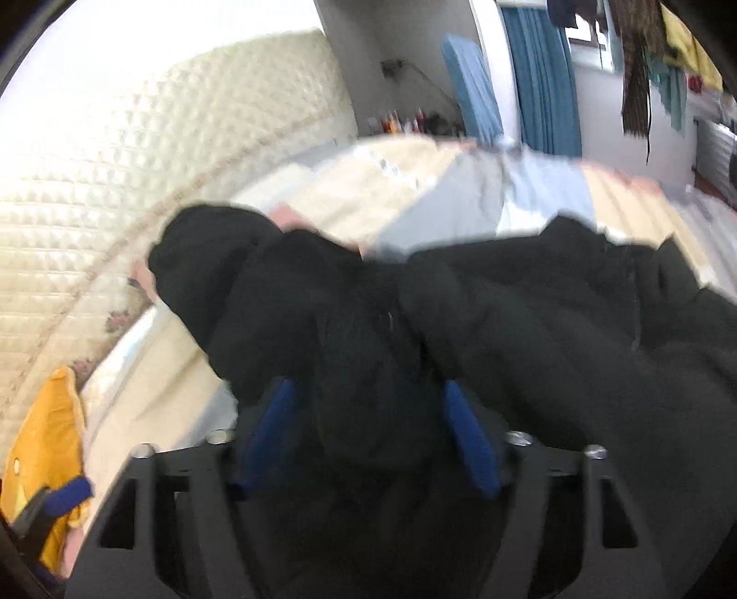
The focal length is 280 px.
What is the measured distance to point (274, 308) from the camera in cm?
20.2

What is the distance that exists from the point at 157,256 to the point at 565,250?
47.9 cm

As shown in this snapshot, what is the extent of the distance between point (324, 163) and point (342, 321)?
16.59 inches

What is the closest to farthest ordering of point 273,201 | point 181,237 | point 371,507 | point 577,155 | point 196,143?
point 371,507 → point 181,237 → point 273,201 → point 196,143 → point 577,155

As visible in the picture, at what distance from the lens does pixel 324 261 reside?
0.224m

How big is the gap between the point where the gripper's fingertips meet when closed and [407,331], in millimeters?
63

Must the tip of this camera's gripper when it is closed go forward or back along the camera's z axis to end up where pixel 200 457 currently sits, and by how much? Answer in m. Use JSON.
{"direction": "back", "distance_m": 0.067}

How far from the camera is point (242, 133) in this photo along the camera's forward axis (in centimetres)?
56.8

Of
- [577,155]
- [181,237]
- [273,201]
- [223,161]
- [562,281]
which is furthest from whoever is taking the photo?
[577,155]

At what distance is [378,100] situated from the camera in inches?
36.84

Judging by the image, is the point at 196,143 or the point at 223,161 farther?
the point at 223,161

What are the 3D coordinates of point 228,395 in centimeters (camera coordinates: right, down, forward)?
(-13.0, 8.3, 23.7)

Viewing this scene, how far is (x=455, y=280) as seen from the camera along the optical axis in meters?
0.185

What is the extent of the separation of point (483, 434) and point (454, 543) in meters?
0.080

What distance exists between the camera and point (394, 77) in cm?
94.9

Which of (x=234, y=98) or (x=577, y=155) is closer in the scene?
(x=234, y=98)

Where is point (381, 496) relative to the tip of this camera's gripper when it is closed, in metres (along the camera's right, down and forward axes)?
(0.007, 0.067, 0.001)

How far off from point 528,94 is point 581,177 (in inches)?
54.94

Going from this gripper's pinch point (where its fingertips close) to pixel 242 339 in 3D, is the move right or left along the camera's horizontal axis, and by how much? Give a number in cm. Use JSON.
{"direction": "left", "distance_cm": 9.4}

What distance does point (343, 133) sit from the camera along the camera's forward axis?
0.818m

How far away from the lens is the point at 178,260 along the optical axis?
0.861ft

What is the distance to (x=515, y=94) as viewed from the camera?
110.0cm

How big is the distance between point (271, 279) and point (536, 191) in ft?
1.383

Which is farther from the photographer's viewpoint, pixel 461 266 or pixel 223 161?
pixel 223 161

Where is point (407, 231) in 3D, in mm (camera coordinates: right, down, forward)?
(57, -103, 371)

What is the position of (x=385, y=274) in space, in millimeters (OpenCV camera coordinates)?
(15, -25, 218)

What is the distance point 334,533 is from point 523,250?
0.262 m
